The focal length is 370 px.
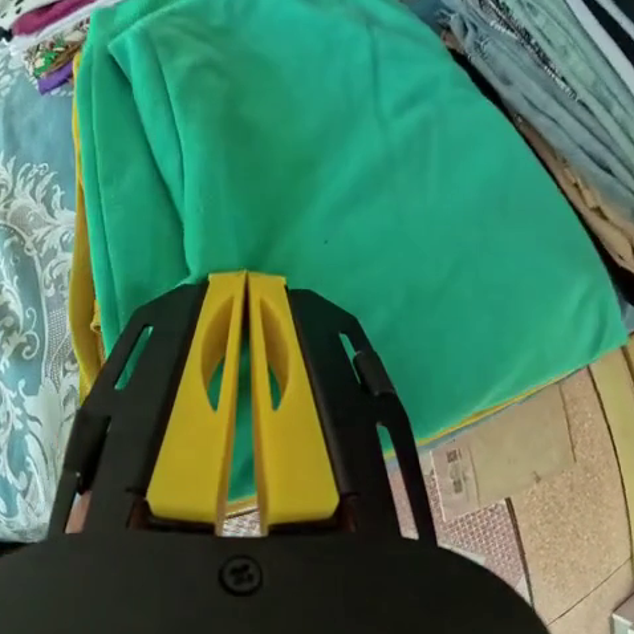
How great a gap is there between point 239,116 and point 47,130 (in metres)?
0.348

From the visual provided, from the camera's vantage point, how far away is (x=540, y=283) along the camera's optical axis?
0.721 ft

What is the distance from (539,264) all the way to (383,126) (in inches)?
5.37

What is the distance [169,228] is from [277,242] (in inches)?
2.30

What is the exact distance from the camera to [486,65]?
0.298m

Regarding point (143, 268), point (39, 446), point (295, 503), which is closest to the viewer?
point (295, 503)

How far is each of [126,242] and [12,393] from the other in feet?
0.767

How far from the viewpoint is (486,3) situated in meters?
0.273

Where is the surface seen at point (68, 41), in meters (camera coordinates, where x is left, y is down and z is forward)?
(0.286, -0.333, 0.299)

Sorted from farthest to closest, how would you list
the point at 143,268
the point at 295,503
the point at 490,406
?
1. the point at 490,406
2. the point at 143,268
3. the point at 295,503

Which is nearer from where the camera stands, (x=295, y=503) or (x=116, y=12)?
(x=295, y=503)

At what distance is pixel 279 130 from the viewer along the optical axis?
211 millimetres

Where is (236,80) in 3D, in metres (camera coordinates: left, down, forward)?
(0.048, -0.157, 0.211)

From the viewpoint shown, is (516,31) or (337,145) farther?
(516,31)

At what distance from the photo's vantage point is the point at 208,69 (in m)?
0.201

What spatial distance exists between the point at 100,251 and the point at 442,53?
31.6cm

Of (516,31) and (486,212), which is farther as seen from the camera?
(516,31)

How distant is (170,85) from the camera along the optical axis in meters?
0.186

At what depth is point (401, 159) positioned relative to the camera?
22.6cm

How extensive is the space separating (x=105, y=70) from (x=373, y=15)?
232 millimetres

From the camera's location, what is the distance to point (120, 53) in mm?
184

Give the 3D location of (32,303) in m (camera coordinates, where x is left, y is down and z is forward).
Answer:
(0.273, -0.009, 0.289)

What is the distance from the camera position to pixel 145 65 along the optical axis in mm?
182
